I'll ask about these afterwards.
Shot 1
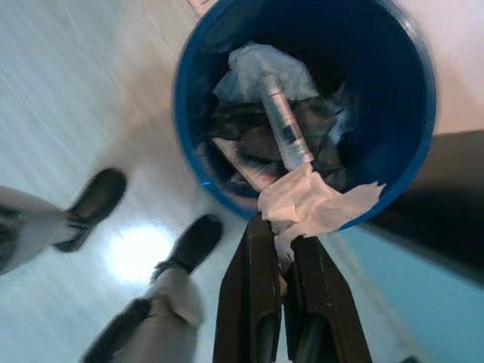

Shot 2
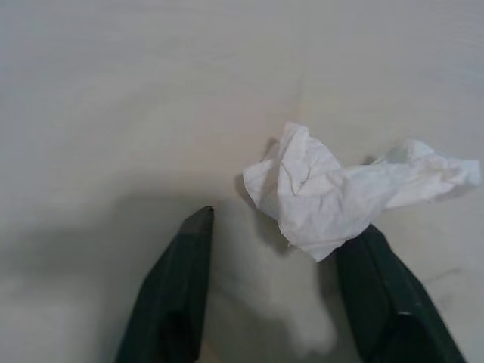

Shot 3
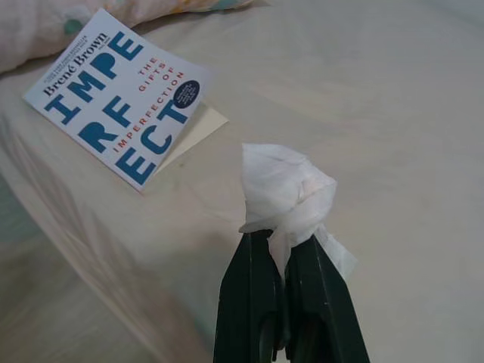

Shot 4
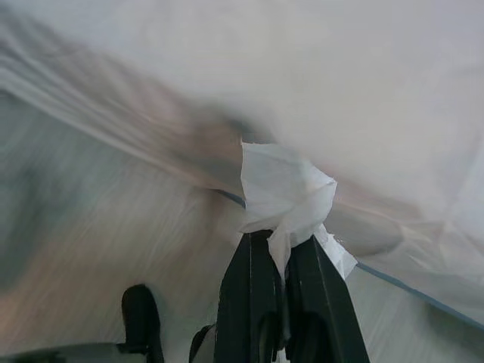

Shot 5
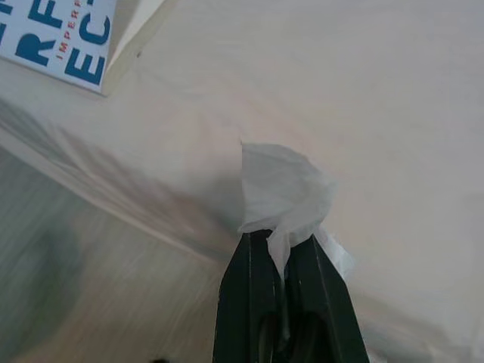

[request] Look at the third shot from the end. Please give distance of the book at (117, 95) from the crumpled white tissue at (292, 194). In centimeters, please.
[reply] 30.5cm or so.
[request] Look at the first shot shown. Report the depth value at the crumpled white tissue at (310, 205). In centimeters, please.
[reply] Somewhere near 8.7cm.
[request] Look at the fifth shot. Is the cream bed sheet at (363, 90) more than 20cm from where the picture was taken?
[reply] yep
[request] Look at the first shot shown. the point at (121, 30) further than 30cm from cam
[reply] yep
